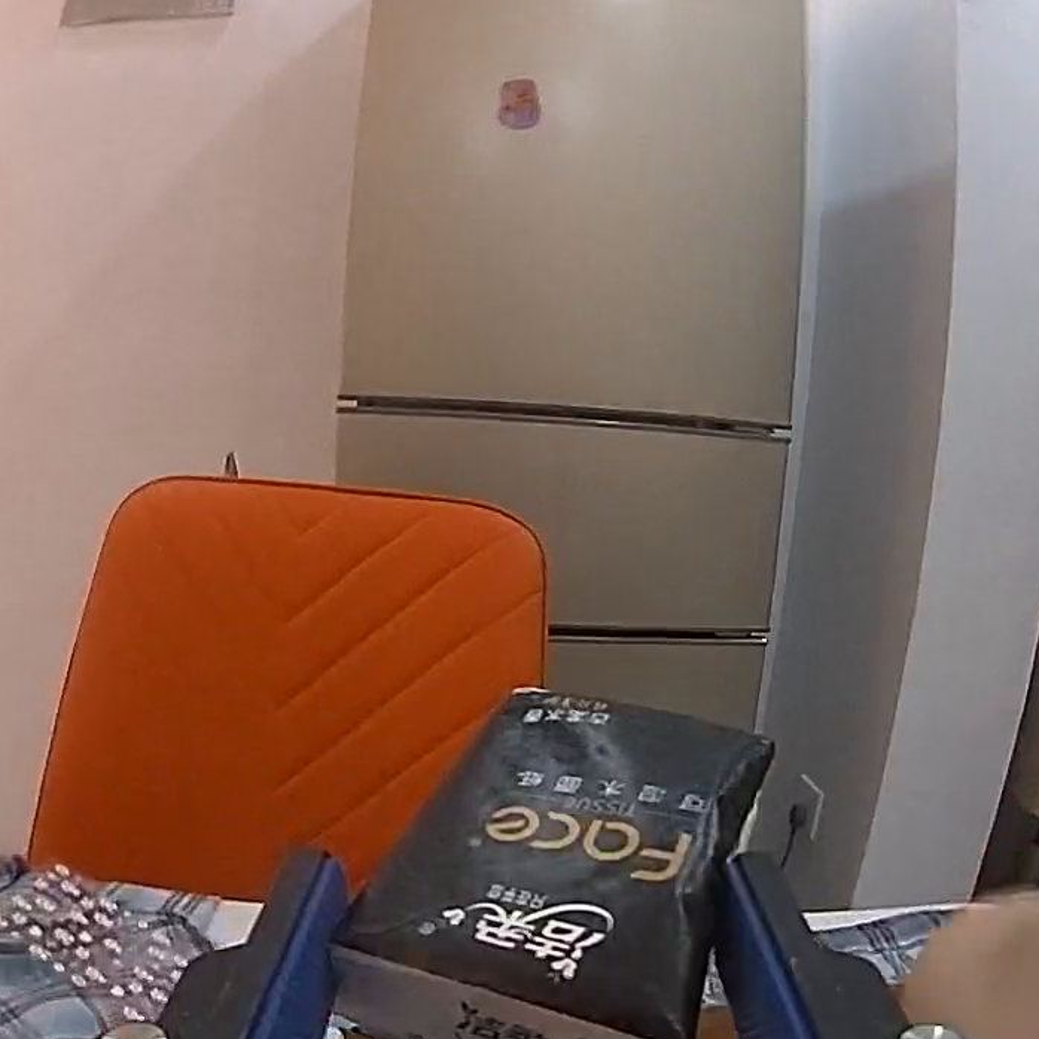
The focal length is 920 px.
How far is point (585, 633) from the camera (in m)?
1.04
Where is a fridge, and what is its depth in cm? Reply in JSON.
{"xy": [578, 209], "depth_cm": 91.4}
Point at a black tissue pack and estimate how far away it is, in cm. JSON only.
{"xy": [536, 928], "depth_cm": 10.4}
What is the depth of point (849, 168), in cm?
131.1
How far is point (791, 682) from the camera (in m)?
1.56
